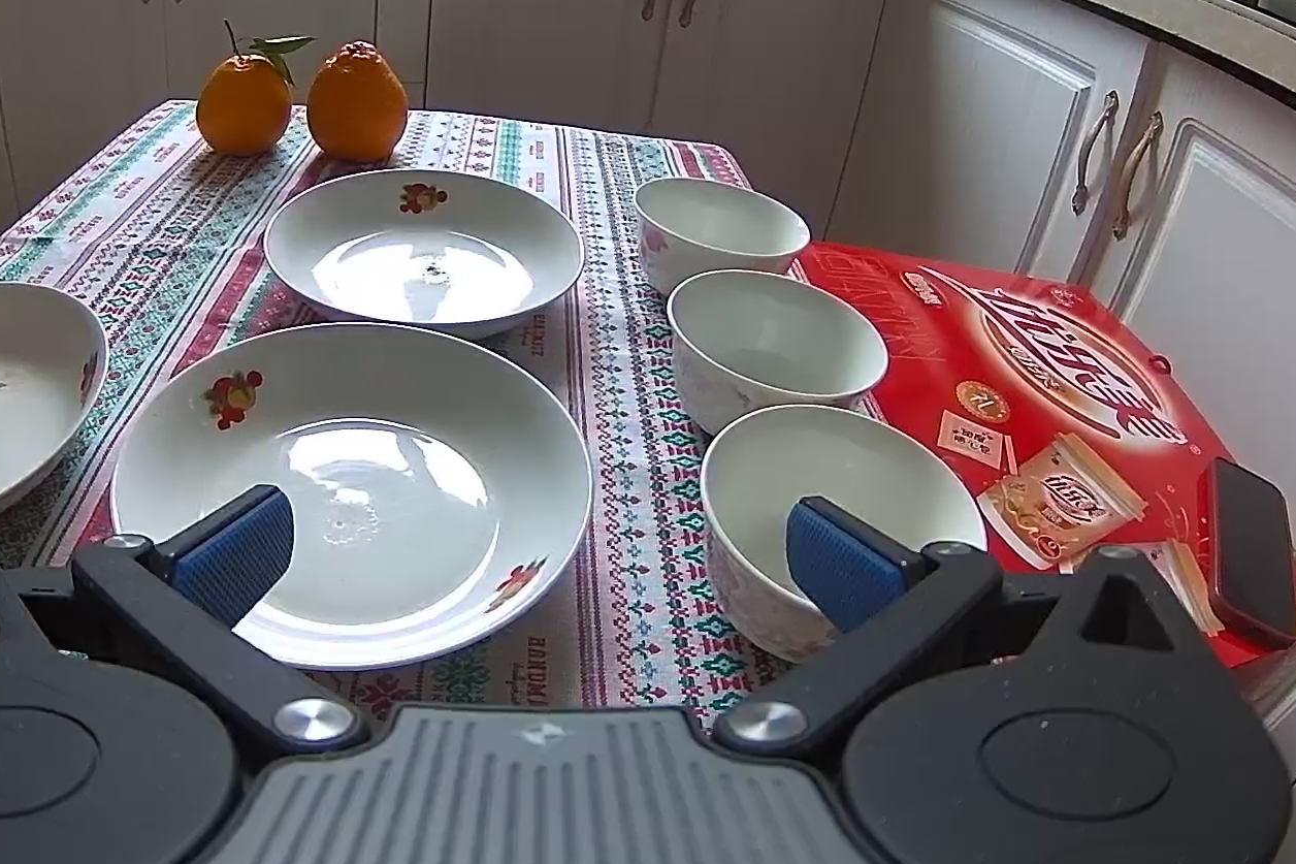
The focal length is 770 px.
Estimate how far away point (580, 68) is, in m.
1.204
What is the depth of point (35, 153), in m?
1.200
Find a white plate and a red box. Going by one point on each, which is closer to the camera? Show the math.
White plate: at (451, 252), depth: about 47.5 cm
Red box: at (1075, 443), depth: about 39.9 cm
Comparison: 39.9 < 47.5
Answer: red box
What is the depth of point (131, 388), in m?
0.335
